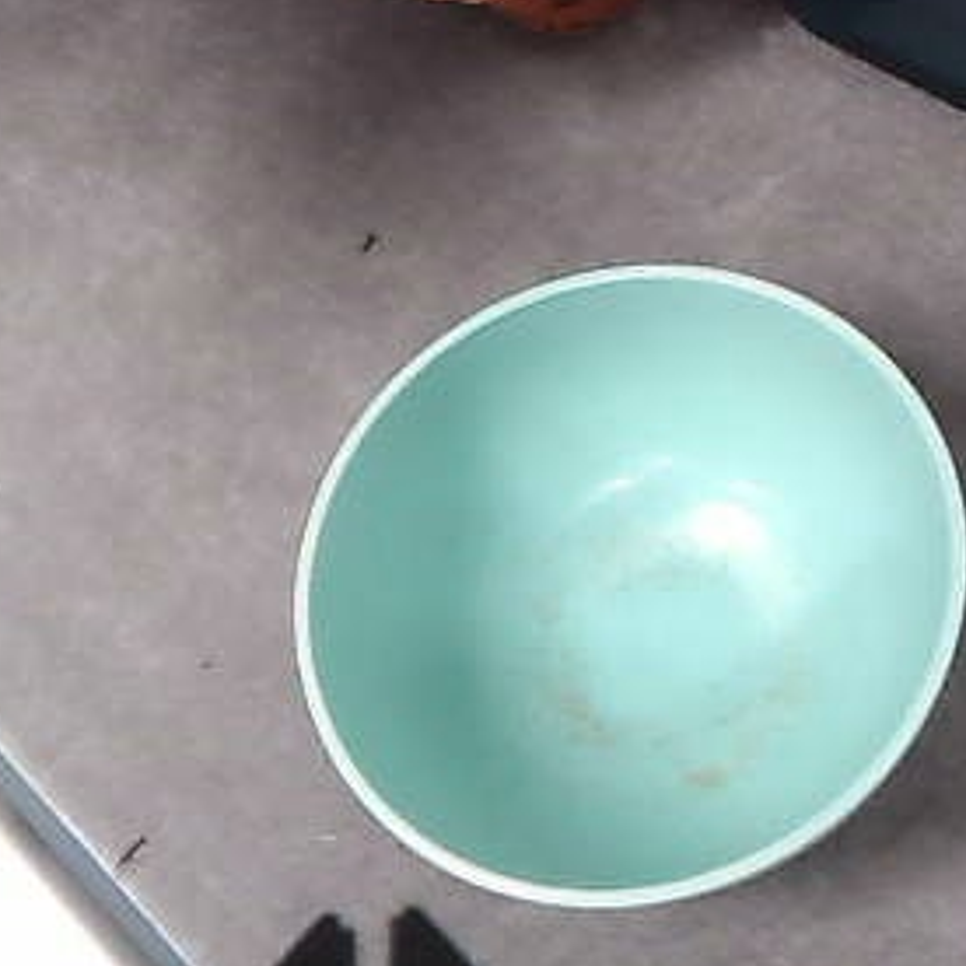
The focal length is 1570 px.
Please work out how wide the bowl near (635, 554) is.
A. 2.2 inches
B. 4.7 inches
B. 4.7 inches
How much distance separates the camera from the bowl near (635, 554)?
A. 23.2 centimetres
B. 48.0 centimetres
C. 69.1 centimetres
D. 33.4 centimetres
D. 33.4 centimetres
